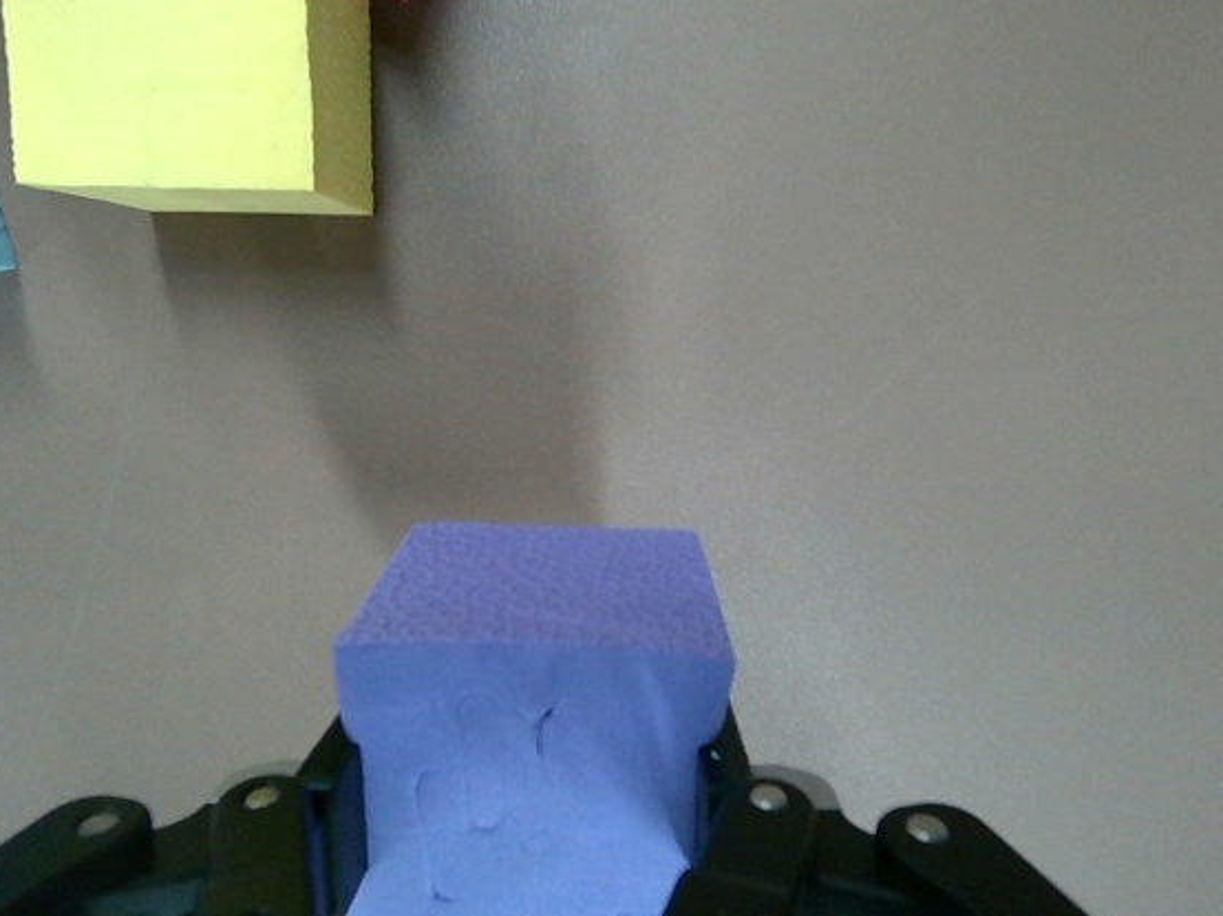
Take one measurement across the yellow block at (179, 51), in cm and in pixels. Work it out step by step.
Actual span ≈ 7.9 cm
Edges: (7, 51), (367, 51)
Apparent span = 367 - 7 = 360 px
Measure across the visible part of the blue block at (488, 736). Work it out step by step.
Actual span ≈ 5.5 cm
Edges: (352, 736), (711, 736)
Apparent span = 711 - 352 = 359 px
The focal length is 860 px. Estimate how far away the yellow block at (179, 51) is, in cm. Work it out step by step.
Distance = focal length · actual span / apparent span = 860 · 7.9 / 360 = 18.9 cm
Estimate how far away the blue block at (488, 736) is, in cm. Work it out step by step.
Distance = focal length · actual span / apparent span = 860 · 5.5 / 359 = 13.2 cm
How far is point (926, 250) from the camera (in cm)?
24.7
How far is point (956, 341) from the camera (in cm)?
25.1
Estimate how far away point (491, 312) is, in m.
0.24
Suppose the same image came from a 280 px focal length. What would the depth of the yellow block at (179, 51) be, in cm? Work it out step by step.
Distance = focal length · actual span / apparent span = 280 · 7.9 / 360 = 6.1 cm
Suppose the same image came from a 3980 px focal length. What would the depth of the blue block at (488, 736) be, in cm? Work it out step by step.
Distance = focal length · actual span / apparent span = 3980 · 5.5 / 359 = 61.0 cm
